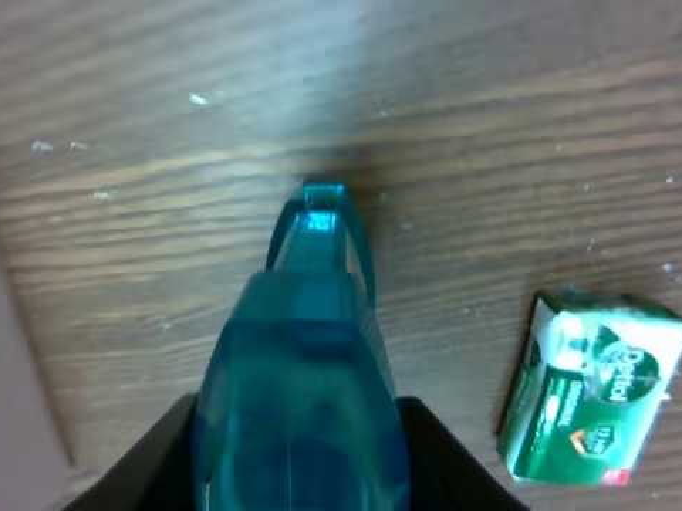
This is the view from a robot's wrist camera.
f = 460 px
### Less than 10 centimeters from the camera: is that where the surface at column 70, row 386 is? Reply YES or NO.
NO.

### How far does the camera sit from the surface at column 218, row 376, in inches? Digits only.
2.8

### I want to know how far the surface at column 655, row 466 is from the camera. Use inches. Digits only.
10.0

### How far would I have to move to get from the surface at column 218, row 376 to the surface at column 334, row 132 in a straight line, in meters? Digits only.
0.145

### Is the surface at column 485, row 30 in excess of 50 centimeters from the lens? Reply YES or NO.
NO.

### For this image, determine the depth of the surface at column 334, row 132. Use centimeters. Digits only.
19.7

